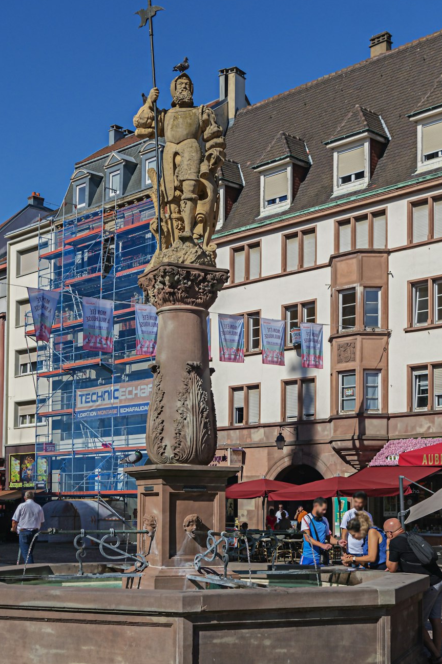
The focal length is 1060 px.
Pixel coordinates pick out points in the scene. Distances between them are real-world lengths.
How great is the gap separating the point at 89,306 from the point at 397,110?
13992mm

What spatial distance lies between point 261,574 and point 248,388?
29846 mm

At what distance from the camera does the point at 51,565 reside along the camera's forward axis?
13046 mm

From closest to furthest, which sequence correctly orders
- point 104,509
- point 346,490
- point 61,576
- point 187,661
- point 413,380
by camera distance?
point 187,661 < point 61,576 < point 346,490 < point 413,380 < point 104,509

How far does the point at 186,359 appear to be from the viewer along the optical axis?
485 inches

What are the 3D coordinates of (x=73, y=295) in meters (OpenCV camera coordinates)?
(-7.13, -1.78, 51.13)

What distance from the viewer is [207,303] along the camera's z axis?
41.9 ft

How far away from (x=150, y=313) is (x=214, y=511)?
2520 cm

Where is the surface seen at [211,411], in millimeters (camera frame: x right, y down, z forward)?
(-114, 937, 12396)

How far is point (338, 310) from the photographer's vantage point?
3807cm

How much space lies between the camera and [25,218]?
214 feet

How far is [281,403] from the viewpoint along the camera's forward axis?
40.6 metres

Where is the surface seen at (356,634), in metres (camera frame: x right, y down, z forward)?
(1.16, 2.57, 8.99)

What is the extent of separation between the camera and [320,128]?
145ft

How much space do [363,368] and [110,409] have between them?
15859 millimetres

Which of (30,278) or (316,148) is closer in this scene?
(316,148)

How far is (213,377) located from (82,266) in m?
12.0

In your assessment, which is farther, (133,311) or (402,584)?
(133,311)

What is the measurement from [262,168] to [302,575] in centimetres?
3272

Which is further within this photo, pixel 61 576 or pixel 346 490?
pixel 346 490

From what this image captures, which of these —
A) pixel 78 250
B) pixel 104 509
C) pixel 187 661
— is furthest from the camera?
pixel 78 250

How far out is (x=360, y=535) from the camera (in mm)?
12539

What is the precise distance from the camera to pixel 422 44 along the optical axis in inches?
1653
